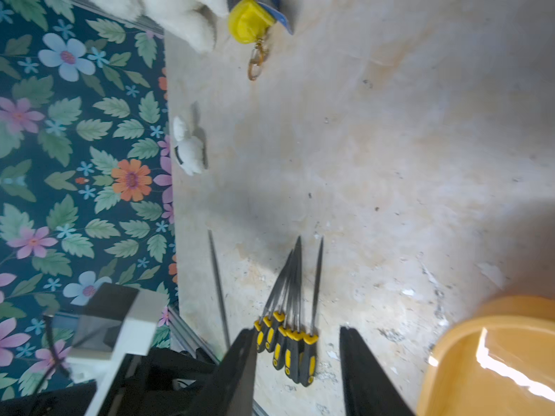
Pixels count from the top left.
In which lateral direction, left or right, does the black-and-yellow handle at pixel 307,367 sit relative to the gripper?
right

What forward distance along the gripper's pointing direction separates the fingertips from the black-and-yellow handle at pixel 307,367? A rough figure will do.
~0.11 m

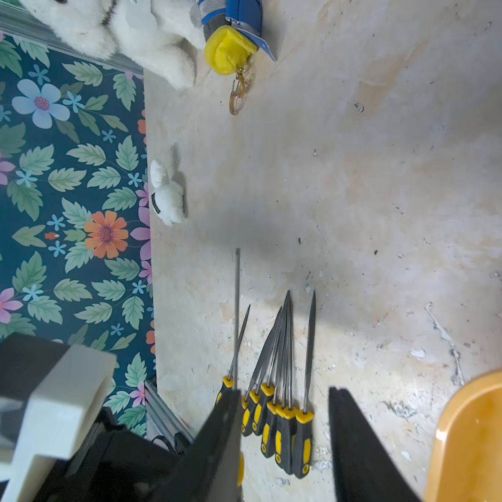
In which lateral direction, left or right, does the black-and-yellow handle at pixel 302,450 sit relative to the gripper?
right

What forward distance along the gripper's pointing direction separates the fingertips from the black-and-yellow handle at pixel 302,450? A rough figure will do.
~0.10 m

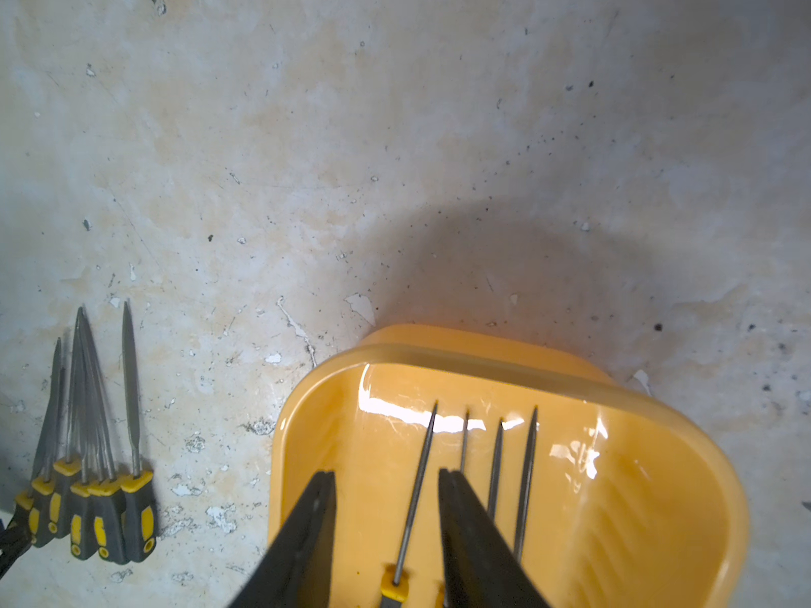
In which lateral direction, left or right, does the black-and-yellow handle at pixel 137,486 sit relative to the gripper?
left

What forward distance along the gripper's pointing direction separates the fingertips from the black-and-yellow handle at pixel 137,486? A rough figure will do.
~0.09 m

